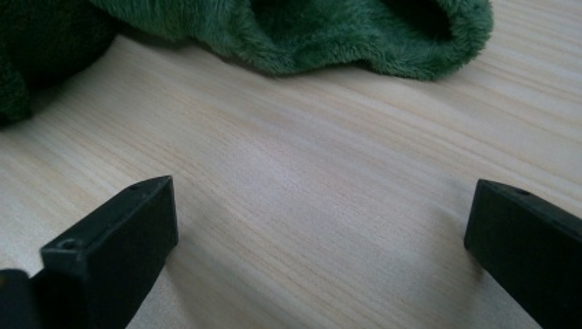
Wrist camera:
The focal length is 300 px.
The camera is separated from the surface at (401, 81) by 13.0 cm.
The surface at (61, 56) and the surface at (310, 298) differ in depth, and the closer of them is the surface at (310, 298).
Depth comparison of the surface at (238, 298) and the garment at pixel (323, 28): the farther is the garment at pixel (323, 28).
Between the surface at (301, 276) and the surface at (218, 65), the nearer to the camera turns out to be the surface at (301, 276).
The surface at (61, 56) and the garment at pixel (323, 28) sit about 11.0 cm from each other.
